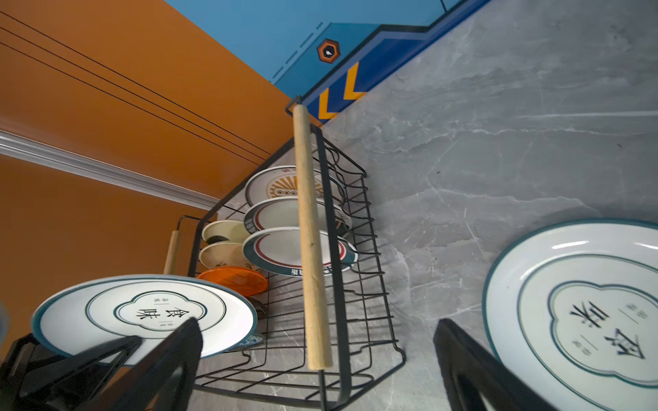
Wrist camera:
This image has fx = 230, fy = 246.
Q: A card covers exactly one half of the image, right or left. Which half must it be if the part of the white plate at x=570, y=303 is hidden?
A: right
Q: Scanning sideways across the image, starting from which edge, left or right, would the white plate at x=570, y=303 turn up later?
A: left
